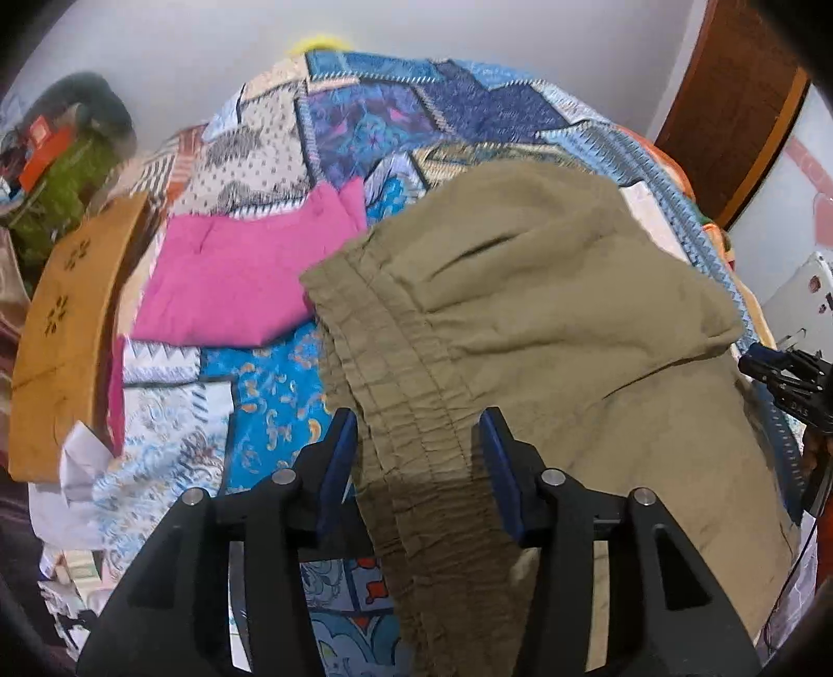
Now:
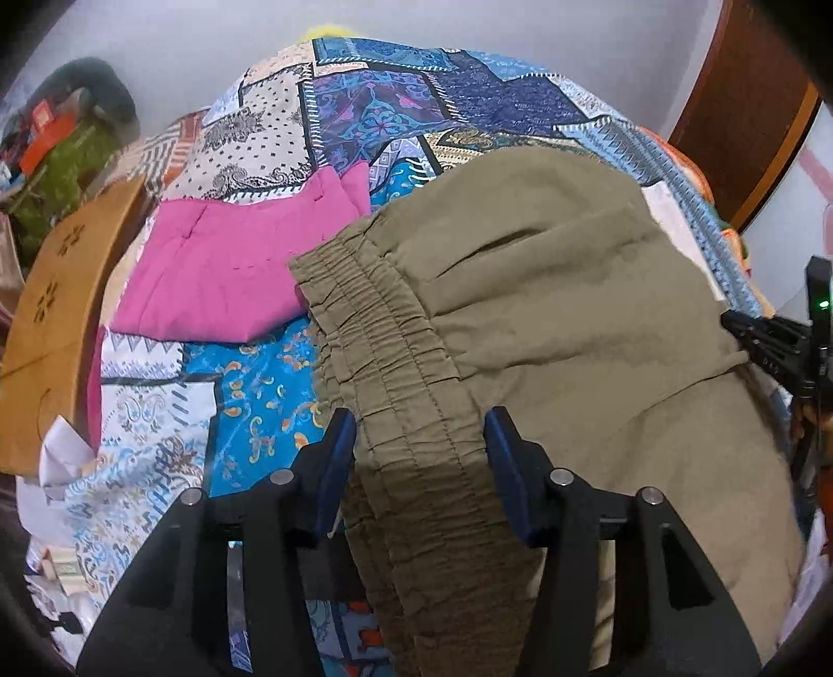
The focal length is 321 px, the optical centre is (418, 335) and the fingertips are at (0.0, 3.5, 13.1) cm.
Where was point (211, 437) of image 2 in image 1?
[230, 432]
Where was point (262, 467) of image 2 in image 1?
[280, 454]
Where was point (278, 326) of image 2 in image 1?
[287, 330]
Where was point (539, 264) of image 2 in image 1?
[519, 265]
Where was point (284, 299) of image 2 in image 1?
[292, 305]
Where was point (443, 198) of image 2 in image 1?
[432, 212]
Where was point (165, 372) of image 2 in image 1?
[184, 375]
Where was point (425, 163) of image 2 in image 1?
[414, 179]
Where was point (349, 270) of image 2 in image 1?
[350, 280]
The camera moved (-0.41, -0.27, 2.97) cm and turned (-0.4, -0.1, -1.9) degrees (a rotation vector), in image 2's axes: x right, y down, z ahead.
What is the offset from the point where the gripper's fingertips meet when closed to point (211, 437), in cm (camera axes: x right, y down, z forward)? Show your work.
Same point in image 1: (230, 432)
Lens distortion: too large to triangulate
Depth by eye ~ 18.2 cm
Right of the camera ~ -14.5 cm
Down from the camera ~ 7.2 cm
From the fingertips = (right, down, depth) - fingertips = (-14.5, 7.2, 18.2) - (0.0, 3.5, 13.1) = (-14.5, 3.7, 5.1) cm
Between the fingers? no
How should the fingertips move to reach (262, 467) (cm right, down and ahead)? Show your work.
Same point in image 1: (280, 454)
Lens distortion: too large to triangulate
Depth by eye ~ 15.2 cm
Right of the camera ~ -8.7 cm
Down from the camera ~ 7.4 cm
From the fingertips = (right, down, depth) - fingertips = (-8.7, 7.4, 15.2) - (0.0, 3.5, 13.1) = (-8.7, 3.9, 2.1) cm
Between the fingers? no
